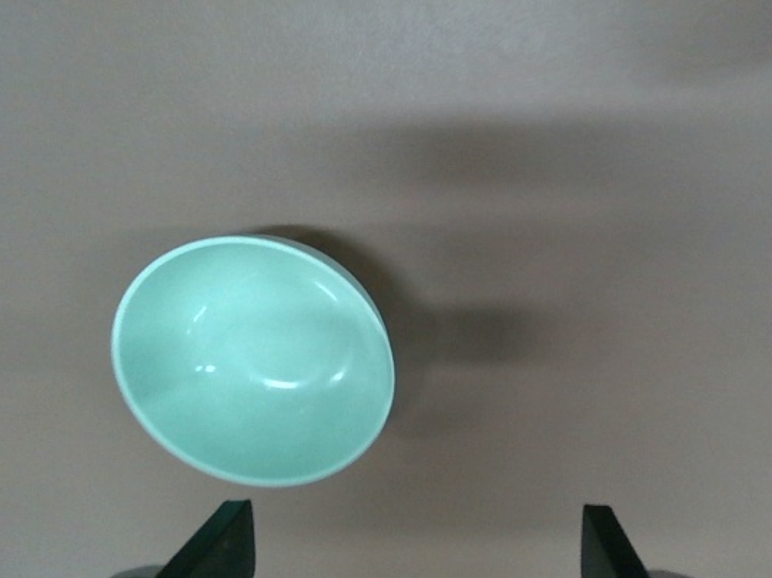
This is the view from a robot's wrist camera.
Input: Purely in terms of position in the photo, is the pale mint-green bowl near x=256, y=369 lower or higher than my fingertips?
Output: Higher
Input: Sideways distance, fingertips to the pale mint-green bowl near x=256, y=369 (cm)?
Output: 10.6 centimeters to the left
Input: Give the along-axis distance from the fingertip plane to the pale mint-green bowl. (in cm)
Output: Around 16.3 centimeters
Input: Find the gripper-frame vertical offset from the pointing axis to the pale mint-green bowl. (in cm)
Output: 0.8 centimeters up
